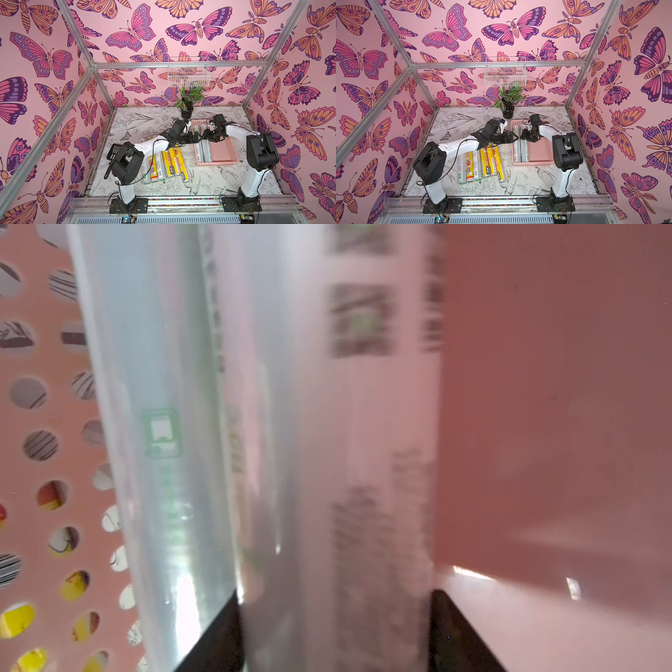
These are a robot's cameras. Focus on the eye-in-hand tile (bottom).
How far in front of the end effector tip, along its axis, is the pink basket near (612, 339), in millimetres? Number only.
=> 18
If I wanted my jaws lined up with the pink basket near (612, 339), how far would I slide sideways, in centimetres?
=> right: 6.6
